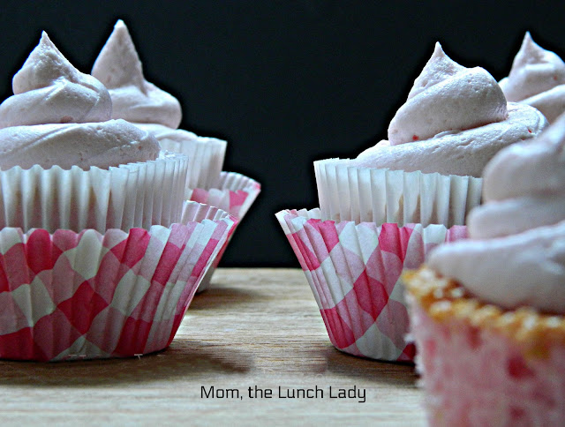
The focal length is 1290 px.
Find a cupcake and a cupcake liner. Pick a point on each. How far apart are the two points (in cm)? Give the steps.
Cupcake: at (402, 202), depth ≈ 33.1 cm
Cupcake liner: at (361, 277), depth ≈ 33.1 cm
Difference across the image ≈ 2.2 cm
Depth difference = 33.1 - 33.1 = 0.0 cm
Straight-line distance = sqrt(difference across the image^2 + depth difference^2) = sqrt(2.2^2 + 0.0^2) = 2.2 cm
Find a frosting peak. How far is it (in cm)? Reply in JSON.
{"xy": [447, 101], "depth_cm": 34.3}
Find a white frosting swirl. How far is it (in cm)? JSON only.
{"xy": [451, 123], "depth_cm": 34.2}
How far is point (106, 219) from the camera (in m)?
0.33
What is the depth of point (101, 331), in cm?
32.8
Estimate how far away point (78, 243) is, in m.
0.32
